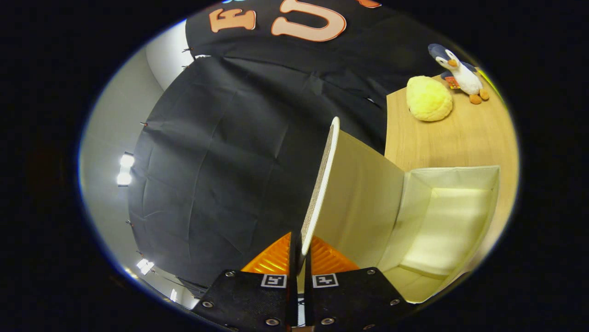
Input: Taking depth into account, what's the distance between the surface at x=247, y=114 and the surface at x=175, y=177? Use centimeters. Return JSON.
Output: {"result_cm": 58.4}
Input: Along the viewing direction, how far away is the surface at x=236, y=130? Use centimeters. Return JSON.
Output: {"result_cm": 73.3}
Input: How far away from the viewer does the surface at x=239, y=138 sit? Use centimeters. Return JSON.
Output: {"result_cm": 73.5}
